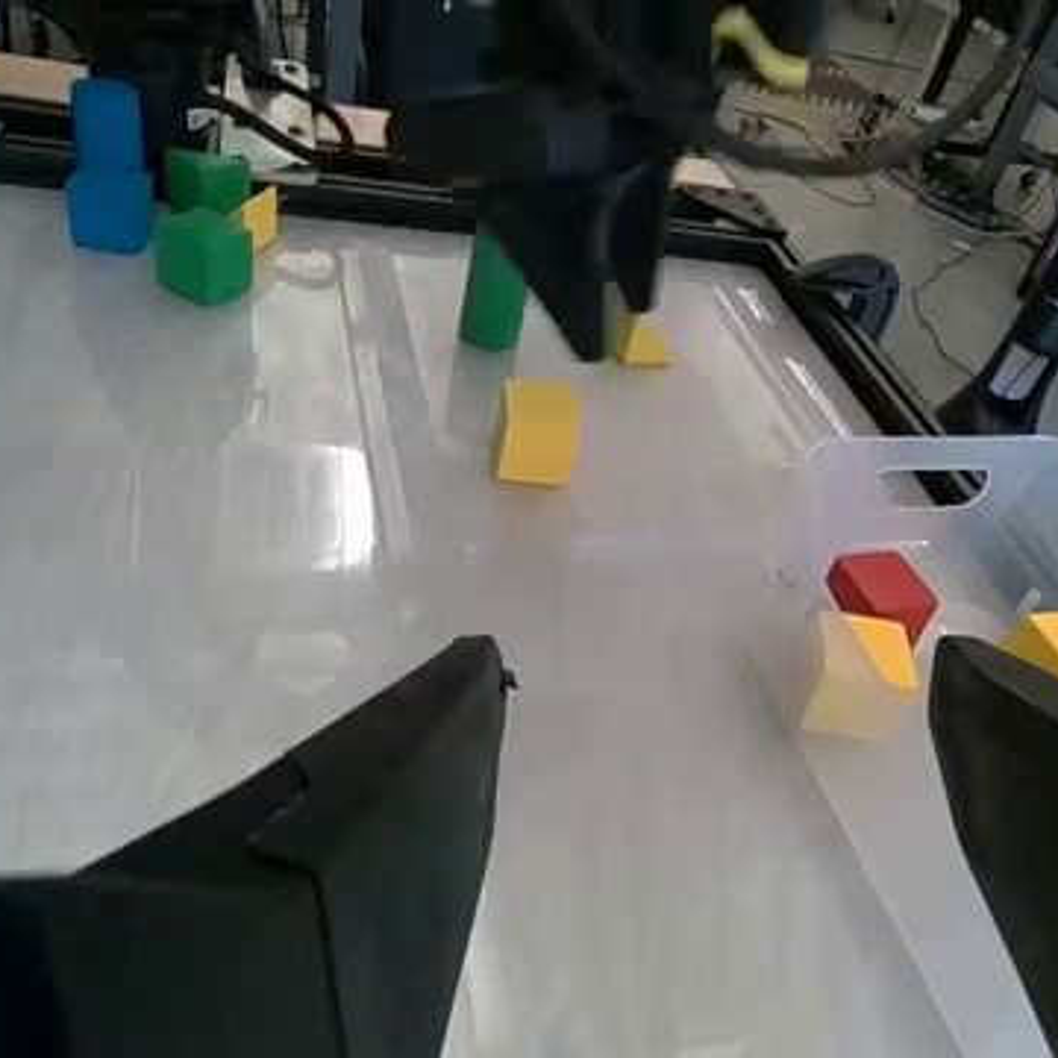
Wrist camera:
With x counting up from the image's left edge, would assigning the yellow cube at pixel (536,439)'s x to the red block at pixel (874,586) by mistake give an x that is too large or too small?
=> too small
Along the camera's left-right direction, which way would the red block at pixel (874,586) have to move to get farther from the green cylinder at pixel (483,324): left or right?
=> right
